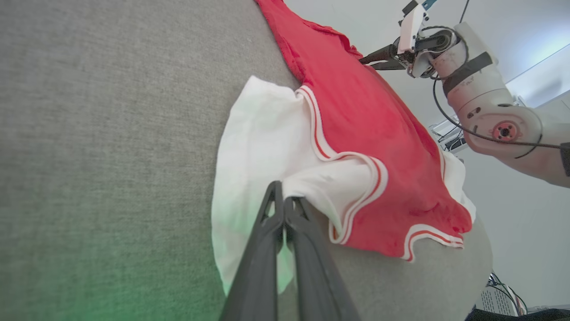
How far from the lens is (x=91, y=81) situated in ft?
0.330

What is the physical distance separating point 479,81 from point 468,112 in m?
0.047

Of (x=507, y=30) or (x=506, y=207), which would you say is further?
(x=506, y=207)

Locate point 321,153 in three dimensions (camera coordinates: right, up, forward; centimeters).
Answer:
(2.8, 0.0, 16.3)

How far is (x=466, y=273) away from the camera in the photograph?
11.67 inches

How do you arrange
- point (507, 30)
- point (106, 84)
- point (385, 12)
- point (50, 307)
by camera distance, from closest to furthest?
point (50, 307) < point (106, 84) < point (385, 12) < point (507, 30)

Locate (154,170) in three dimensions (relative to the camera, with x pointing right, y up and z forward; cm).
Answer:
(-5.9, -0.8, 10.1)

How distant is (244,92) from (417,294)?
233 mm

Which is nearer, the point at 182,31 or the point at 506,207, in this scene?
the point at 182,31

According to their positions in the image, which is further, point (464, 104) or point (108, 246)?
point (464, 104)

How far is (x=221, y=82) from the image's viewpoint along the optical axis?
5.79 inches

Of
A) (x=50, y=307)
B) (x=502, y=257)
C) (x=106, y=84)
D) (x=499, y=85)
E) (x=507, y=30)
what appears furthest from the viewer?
(x=502, y=257)

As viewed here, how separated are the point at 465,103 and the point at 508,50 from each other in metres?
0.889

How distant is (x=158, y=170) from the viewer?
4.02 inches

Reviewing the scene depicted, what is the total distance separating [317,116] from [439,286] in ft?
0.765

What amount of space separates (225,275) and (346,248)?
0.092 meters

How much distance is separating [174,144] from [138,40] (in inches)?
2.73

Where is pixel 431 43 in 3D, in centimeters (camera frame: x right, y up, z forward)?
(23.4, 17.5, 34.1)

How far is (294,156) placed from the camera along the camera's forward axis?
0.145m

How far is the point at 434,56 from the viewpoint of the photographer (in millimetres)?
348

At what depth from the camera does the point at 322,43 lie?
292 mm

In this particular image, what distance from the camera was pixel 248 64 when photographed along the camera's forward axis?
0.570 ft

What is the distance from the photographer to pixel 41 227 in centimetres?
7.3
